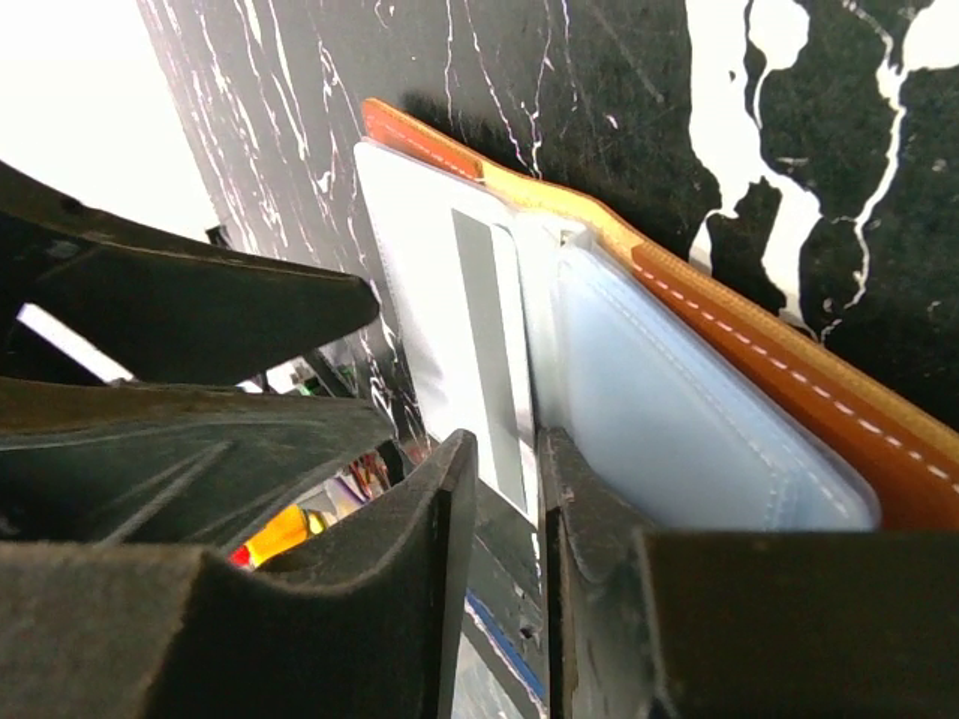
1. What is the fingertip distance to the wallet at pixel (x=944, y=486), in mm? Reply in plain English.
It measures 100 mm.
